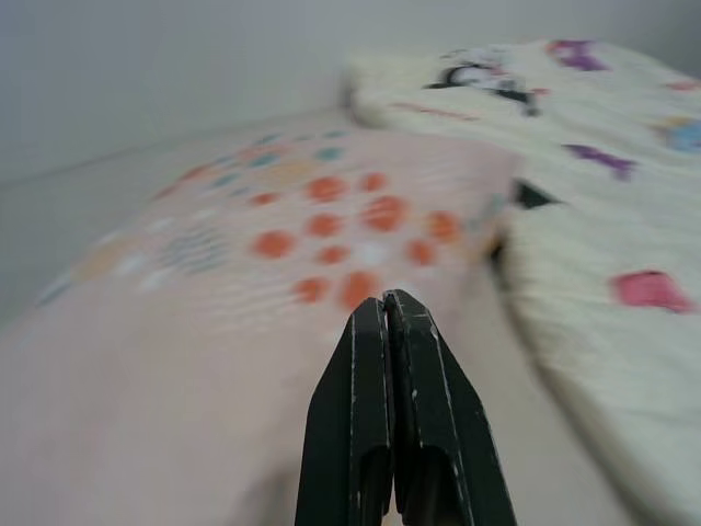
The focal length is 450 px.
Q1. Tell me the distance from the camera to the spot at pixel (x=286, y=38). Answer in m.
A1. about 0.810 m

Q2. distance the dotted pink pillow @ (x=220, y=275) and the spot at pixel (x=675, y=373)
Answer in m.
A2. about 0.397 m

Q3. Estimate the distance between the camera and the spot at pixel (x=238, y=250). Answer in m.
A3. about 0.365 m

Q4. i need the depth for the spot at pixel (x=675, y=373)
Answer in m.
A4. about 0.388 m

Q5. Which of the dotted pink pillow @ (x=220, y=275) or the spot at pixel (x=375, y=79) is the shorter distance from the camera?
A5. the dotted pink pillow @ (x=220, y=275)

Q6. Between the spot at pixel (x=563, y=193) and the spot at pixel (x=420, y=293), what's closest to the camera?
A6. the spot at pixel (x=420, y=293)

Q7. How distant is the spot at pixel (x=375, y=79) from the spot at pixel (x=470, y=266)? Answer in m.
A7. about 0.546 m

